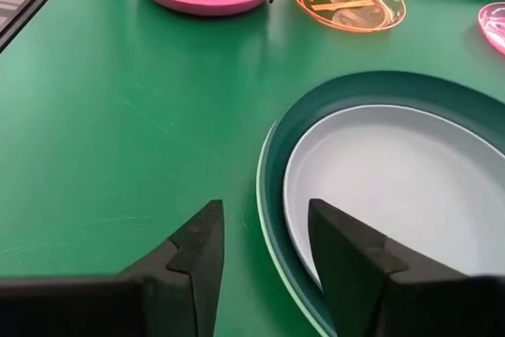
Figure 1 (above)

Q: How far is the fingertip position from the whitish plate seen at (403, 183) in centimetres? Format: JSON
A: {"estimate_cm": 18.1}
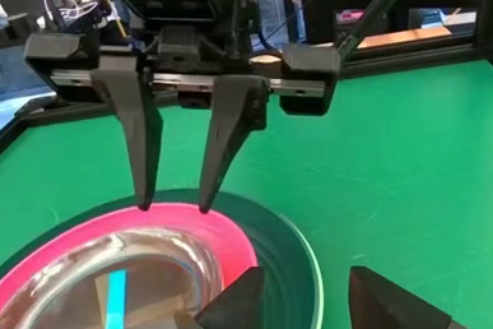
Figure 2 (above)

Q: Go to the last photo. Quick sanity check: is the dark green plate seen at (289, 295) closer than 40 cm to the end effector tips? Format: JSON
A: {"estimate": true}
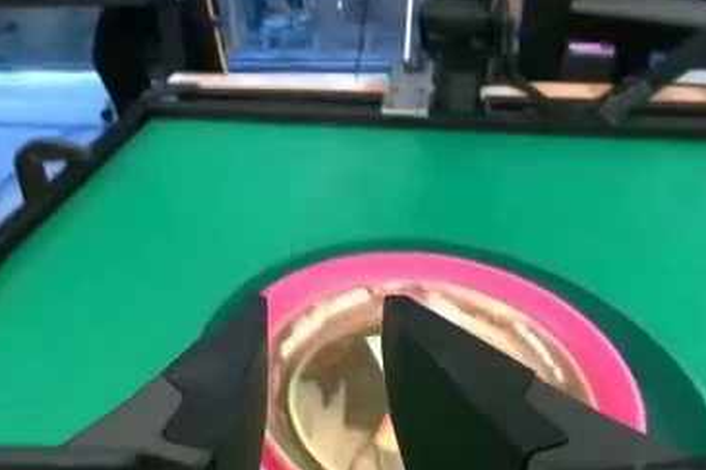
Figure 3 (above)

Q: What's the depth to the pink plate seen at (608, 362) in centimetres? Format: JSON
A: {"estimate_cm": 30.3}
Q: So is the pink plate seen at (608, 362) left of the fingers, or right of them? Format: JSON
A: {"estimate": "right"}
